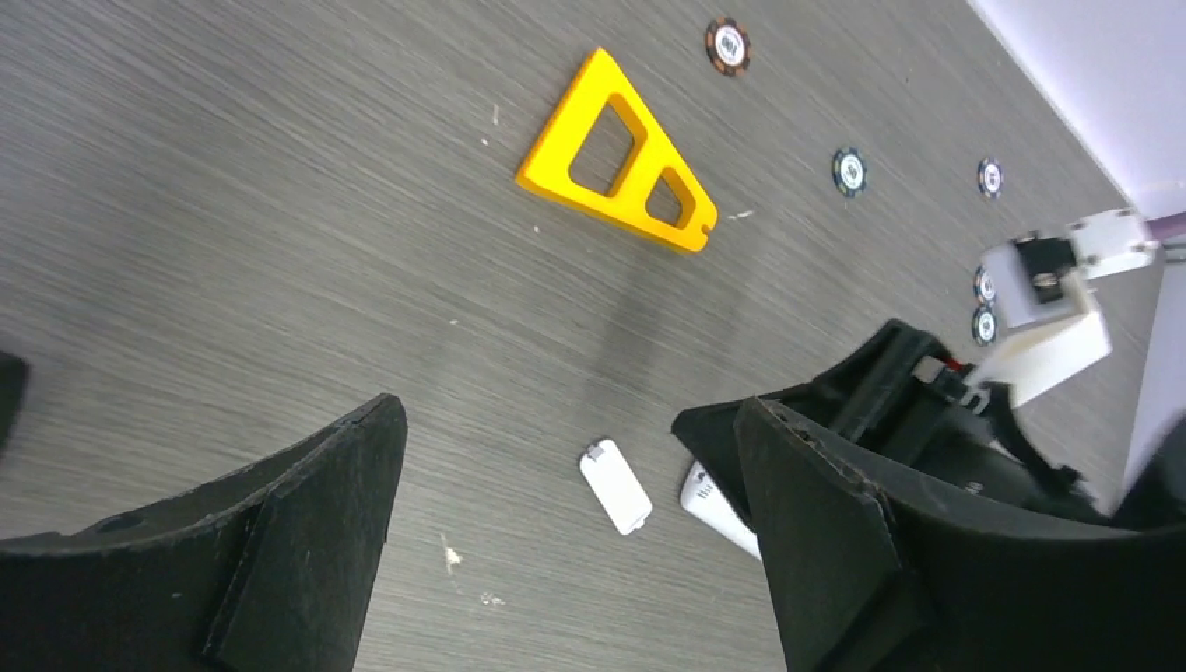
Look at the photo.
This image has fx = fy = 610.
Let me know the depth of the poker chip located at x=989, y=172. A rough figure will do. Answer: Approximately 0.59 meters
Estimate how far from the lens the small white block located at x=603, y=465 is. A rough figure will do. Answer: Approximately 0.37 meters
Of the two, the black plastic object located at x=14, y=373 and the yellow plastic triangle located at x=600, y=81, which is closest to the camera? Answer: The black plastic object
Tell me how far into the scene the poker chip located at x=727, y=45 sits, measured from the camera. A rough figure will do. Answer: Approximately 0.42 meters
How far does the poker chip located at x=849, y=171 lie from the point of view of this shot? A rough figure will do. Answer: Approximately 0.48 meters
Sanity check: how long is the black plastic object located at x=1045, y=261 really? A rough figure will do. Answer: Approximately 0.02 meters
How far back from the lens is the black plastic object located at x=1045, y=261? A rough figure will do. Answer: Approximately 0.22 meters
